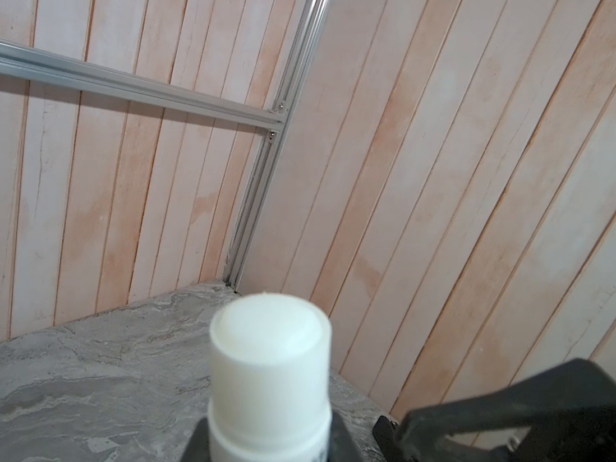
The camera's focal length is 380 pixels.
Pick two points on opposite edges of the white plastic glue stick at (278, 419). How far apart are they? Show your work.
Real size ≈ 2.4 cm
Edge pixels: (208, 419), (330, 419)
Size in the image = 330 - 208 = 122 px
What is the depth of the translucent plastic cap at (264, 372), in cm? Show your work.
Real size ≈ 2.2 cm
Edge pixels: (211, 372), (327, 372)
Size in the image = 327 - 211 = 116 px
Distance from the camera = focal length × real size / size in the image = 380 × 2.2 / 116 = 7.2 cm
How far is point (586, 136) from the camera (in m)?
0.56
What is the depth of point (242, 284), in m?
0.95
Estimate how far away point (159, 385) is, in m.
0.57
